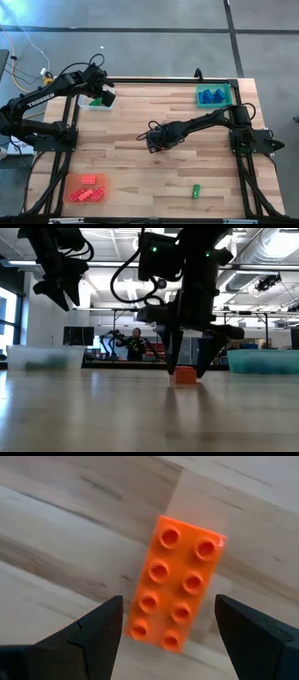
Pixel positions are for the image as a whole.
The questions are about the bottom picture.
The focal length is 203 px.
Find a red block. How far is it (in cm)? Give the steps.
Pixel: (176, 583)
Opposite edges: (154, 644), (192, 526)
Span in the image = √((192 − 154)² + (644 − 526)²) = 124 px
Actual span ≈ 6.3 cm
Distance from the camera = focal length × actual span ÷ span in the image = 203 × 6.3 ÷ 124 = 10.3 cm
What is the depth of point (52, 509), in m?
0.118
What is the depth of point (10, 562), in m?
0.129
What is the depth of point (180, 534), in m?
0.093
